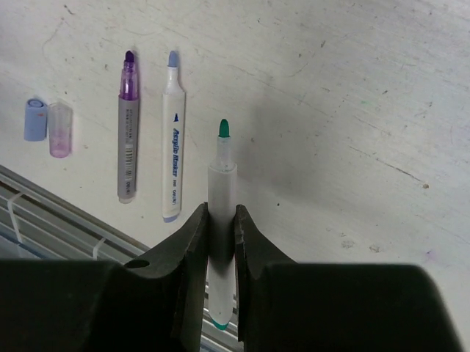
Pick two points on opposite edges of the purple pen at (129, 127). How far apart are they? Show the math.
Actual span ≈ 1.1 cm
Opposite edges: (118, 127), (137, 127)
Span in the image = 137 − 118 = 19 px
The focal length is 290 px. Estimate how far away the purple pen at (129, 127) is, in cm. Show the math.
Depth = focal length × actual span / span in the image = 290 × 1.1 / 19 = 16.8 cm
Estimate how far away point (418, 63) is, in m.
0.117
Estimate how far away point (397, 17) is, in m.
0.112
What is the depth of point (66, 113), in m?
0.191
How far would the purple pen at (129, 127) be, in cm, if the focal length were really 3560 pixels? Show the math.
Depth = focal length × actual span / span in the image = 3560 × 1.1 / 19 = 206.1 cm
